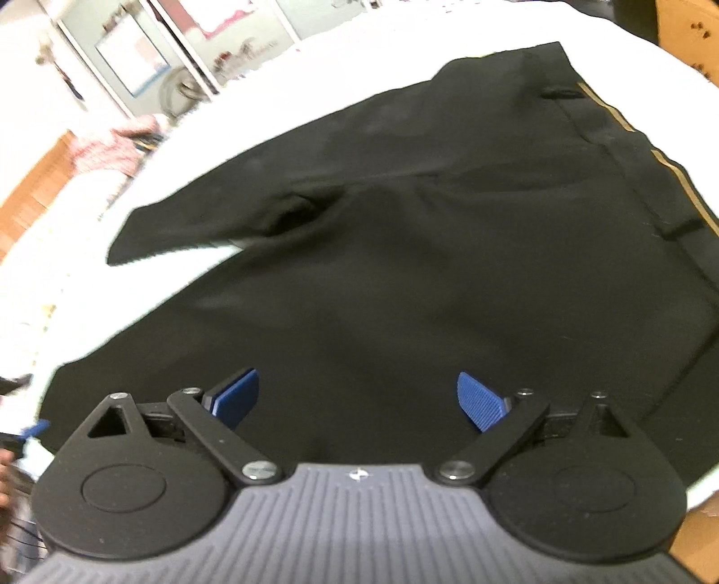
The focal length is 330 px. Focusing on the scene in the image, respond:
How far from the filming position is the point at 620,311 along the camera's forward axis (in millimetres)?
141

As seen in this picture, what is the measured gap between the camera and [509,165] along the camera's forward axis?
22.9 cm

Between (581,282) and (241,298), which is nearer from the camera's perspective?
(581,282)

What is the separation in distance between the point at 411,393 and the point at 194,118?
4.781 ft

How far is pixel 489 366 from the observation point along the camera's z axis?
164mm

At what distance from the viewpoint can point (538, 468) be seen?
0.05 meters

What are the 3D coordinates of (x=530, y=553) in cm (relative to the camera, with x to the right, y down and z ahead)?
(2.5, 3.9, 3.5)

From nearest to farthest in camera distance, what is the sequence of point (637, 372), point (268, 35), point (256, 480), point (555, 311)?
1. point (256, 480)
2. point (637, 372)
3. point (555, 311)
4. point (268, 35)

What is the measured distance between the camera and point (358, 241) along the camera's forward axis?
0.25 metres

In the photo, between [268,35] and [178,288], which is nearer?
[178,288]

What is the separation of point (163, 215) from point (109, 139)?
3.669 feet

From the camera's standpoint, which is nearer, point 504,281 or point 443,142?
point 504,281

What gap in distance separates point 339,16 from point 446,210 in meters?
2.33

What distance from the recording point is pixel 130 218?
584mm

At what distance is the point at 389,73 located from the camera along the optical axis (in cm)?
46.0

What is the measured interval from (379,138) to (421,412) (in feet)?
0.94

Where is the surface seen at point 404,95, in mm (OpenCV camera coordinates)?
(50, -241, 352)

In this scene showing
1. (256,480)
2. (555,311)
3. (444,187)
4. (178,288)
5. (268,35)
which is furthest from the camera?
(268,35)

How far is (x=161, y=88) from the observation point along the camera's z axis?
1.85 metres

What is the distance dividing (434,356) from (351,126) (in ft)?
1.04

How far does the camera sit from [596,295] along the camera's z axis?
15.2 cm

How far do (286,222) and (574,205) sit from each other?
0.778 ft

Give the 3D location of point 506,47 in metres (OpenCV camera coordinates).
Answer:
(0.219, -0.381, 0.376)
